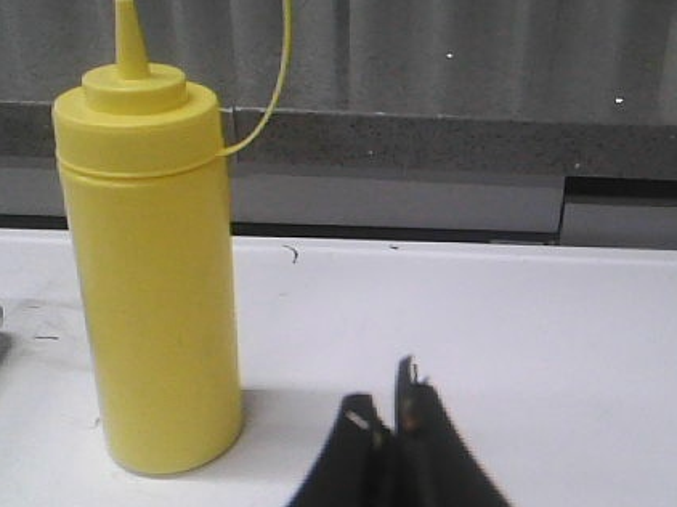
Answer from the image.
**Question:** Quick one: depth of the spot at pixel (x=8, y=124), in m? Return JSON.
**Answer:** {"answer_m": 0.533}

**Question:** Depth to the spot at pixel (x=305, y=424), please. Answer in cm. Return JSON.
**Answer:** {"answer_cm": 39.0}

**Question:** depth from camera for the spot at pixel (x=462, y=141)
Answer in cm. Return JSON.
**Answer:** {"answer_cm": 52.1}

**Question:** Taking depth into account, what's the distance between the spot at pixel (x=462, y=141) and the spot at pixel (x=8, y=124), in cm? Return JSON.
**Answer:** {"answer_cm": 30.0}

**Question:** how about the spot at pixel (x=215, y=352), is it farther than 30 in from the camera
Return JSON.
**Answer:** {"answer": false}

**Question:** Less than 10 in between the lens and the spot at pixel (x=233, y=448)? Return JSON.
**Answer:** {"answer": false}

